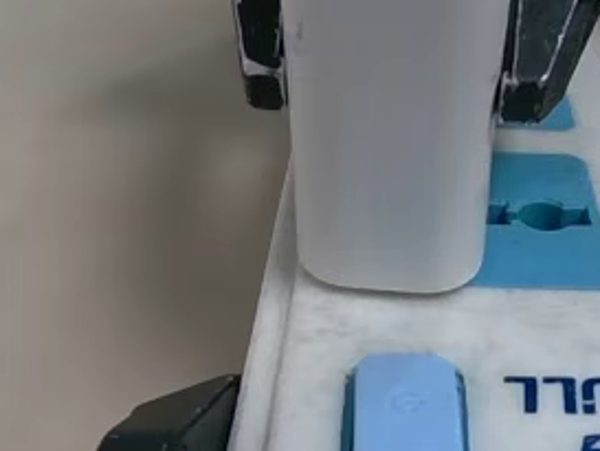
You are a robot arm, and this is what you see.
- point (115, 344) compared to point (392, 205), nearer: Point (392, 205)
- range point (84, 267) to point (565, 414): 0.100 m
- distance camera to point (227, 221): 0.172 m
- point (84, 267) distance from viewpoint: 0.161 m
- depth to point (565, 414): 0.087 m
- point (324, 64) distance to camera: 0.085 m
